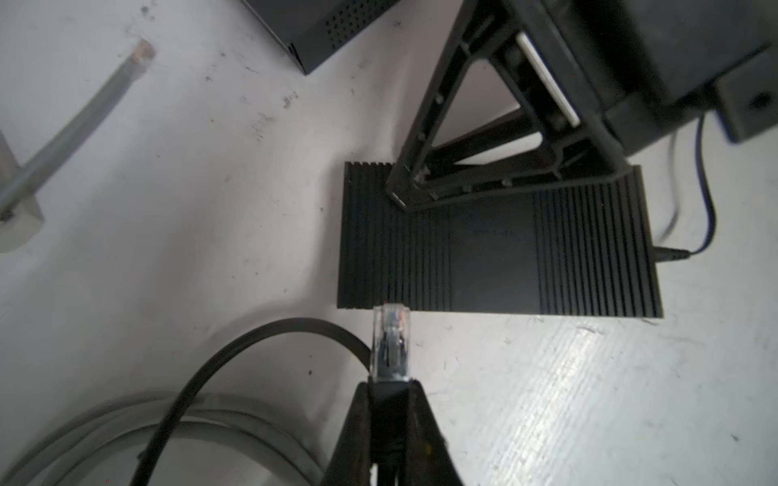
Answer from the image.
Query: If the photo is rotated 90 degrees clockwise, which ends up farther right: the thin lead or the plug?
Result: the thin lead
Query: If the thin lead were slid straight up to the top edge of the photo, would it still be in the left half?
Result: no
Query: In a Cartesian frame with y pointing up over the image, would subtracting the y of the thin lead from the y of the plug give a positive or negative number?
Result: negative
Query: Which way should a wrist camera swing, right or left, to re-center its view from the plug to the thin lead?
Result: right
